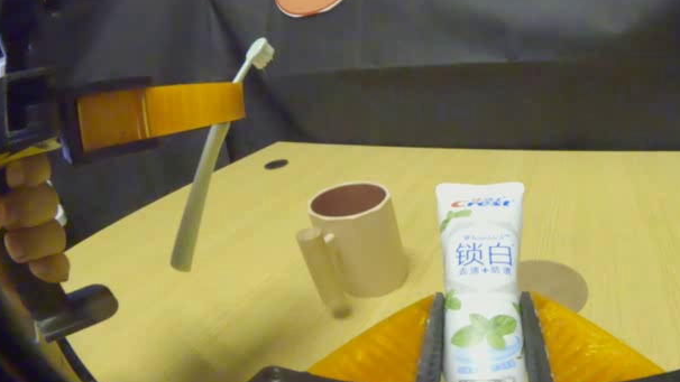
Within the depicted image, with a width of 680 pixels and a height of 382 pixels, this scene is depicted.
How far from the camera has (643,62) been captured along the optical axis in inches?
14.99

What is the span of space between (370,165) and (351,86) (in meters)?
0.23

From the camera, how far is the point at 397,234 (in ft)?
1.08

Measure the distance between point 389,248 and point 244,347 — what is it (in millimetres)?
182

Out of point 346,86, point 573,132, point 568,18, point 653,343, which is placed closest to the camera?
point 653,343

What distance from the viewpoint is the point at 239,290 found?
1.267ft

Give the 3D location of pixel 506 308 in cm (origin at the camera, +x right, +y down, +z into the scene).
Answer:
(5.6, 5.2, 11.7)

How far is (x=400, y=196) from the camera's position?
54.1 cm

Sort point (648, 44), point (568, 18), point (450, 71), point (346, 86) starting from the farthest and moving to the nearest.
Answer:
point (346, 86) > point (450, 71) > point (568, 18) > point (648, 44)

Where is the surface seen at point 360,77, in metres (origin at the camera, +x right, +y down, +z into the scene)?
(0.035, -0.275, 0.754)

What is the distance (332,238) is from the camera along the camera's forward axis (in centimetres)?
30.4

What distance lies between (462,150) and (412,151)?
0.10m

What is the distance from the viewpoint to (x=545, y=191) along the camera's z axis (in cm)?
44.3

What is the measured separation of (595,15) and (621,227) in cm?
40.0

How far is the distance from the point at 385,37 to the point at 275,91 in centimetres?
39.4

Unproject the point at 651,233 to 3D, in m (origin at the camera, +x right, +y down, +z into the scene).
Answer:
(0.318, 0.068, 0.275)

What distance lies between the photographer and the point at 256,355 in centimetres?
28.5

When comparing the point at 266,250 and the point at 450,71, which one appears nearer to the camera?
the point at 266,250

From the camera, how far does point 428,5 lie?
59.9 cm

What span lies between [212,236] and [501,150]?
0.55 metres

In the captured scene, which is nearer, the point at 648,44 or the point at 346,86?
the point at 648,44

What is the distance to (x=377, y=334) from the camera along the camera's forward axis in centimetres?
12.2

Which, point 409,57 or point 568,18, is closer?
point 568,18
